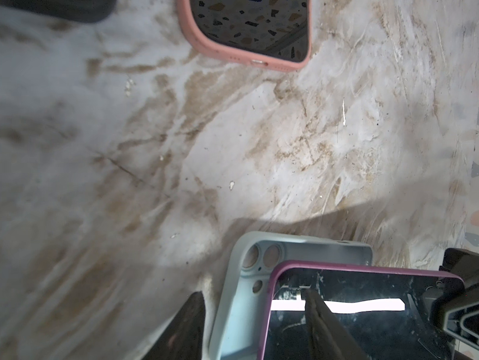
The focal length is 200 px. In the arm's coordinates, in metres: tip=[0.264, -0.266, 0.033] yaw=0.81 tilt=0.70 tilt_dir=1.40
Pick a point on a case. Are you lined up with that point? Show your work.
Case: at (237, 311)
Where the gripper would land if it went straight down: (232, 285)
Error right in the picture ≈ 0.005 m
Error up in the picture ≈ -0.019 m
Picture right, in the arm's axes = (cos(yaw), sin(yaw)) = (cos(0.81), sin(0.81)) = (0.689, 0.724)
Picture up, in the arm's axes = (-sin(yaw), cos(yaw)) = (-0.724, 0.689)
Move = error right × picture right + error up × picture up = 0.005 × (0.689, 0.724) + (-0.019) × (-0.724, 0.689) = (0.017, -0.009) m
Goal = tip + move = (0.264, -0.266) + (0.017, -0.009) = (0.281, -0.275) m
Distance to move = √(0.017² + (-0.009)²) = 0.019 m
Lined up (within 0.02 m)? 0.019 < 0.02, so yes
